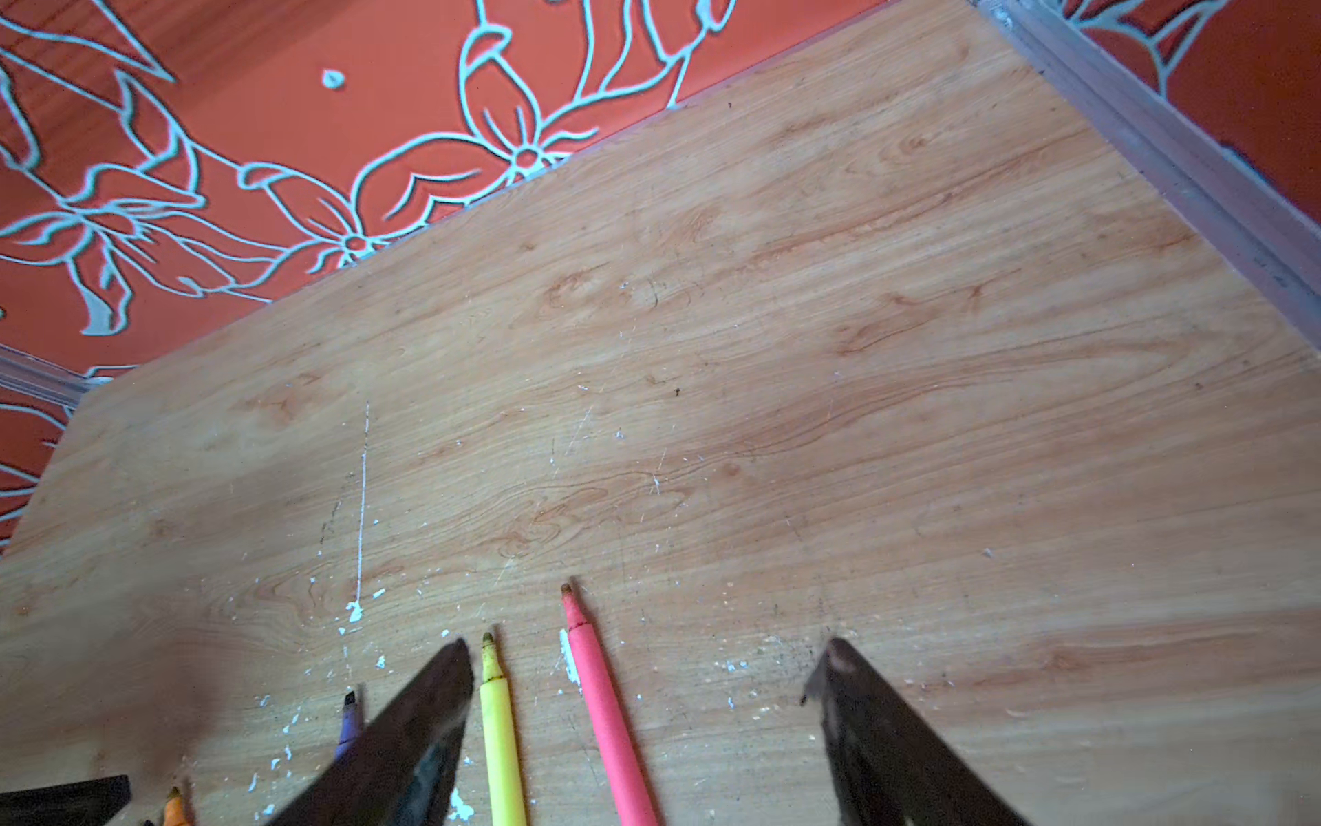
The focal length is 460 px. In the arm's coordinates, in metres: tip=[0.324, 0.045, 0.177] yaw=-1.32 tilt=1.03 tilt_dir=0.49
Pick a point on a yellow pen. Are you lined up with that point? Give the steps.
Yellow pen: pixel (497, 712)
Spot straight below the gripper: (763, 670)
Gap right in the picture ≈ -0.142 m
Gap up in the picture ≈ -0.016 m
Picture right, in the arm's axes = (cos(yaw), sin(yaw)) = (cos(-1.32), sin(-1.32)) = (0.248, -0.969)
Picture up, in the arm's axes = (-sin(yaw), cos(yaw)) = (0.969, 0.248)
Move = gap right × picture right + gap up × picture up = -0.142 × (0.248, -0.969) + (-0.016) × (0.969, 0.248) = (-0.051, 0.134) m
Target = tip + move = (0.324, 0.045) + (-0.051, 0.134) = (0.273, 0.179) m
Length of the move = √((-0.051)² + 0.134²) = 0.143 m
Lined up (within 0.02 m)? 0.143 ≥ 0.02, so no
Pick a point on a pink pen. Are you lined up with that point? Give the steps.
Pink pen: pixel (630, 793)
Spot straight below the gripper: (763, 670)
Gap right in the picture ≈ -0.064 m
Gap up in the picture ≈ -0.045 m
Picture right, in the arm's axes = (cos(yaw), sin(yaw)) = (cos(-1.32), sin(-1.32)) = (0.248, -0.969)
Picture up, in the arm's axes = (-sin(yaw), cos(yaw)) = (0.969, 0.248)
Move = gap right × picture right + gap up × picture up = -0.064 × (0.248, -0.969) + (-0.045) × (0.969, 0.248) = (-0.059, 0.051) m
Target = tip + move = (0.324, 0.045) + (-0.059, 0.051) = (0.265, 0.096) m
Length of the move = √((-0.059)² + 0.051²) = 0.078 m
Lined up (within 0.02 m)? 0.078 ≥ 0.02, so no
